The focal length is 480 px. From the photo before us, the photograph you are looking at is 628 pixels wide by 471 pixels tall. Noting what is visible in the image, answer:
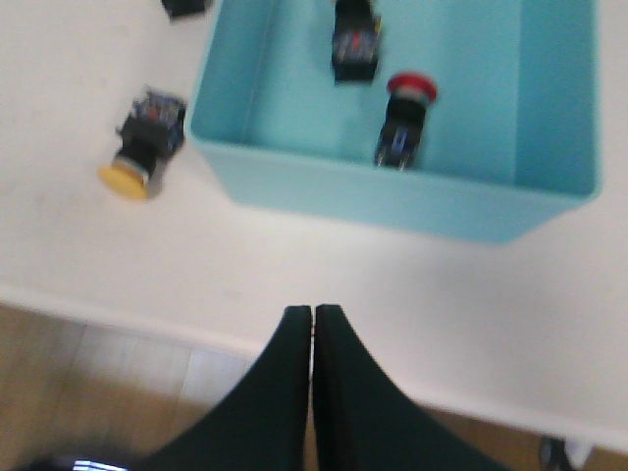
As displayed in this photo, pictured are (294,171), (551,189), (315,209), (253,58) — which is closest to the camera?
(294,171)

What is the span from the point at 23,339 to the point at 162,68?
3.118 ft

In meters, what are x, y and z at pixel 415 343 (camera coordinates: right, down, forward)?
(0.069, 0.083, 0.339)

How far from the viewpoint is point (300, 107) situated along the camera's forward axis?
399 mm

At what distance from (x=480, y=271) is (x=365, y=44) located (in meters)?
0.20

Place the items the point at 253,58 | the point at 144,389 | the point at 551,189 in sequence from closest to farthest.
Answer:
the point at 551,189, the point at 253,58, the point at 144,389

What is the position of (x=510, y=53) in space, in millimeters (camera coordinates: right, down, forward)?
(164, -146, 413)

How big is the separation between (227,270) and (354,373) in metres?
0.28

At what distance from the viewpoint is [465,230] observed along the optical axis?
0.34 meters

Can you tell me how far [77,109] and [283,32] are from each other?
0.18 m

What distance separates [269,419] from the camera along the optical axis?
68 millimetres

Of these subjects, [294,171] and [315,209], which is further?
[315,209]

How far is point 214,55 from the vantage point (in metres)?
0.30

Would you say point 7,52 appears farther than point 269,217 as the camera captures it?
Yes

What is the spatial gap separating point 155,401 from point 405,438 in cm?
112.2

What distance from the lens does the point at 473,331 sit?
0.34 meters

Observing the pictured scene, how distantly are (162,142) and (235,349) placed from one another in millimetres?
163

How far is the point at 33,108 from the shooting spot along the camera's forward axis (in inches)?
15.81

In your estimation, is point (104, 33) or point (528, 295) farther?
point (104, 33)

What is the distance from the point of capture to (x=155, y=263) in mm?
358

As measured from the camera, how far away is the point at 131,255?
360mm

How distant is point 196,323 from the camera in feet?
1.13

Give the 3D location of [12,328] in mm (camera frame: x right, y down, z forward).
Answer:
(-697, 235, 1106)
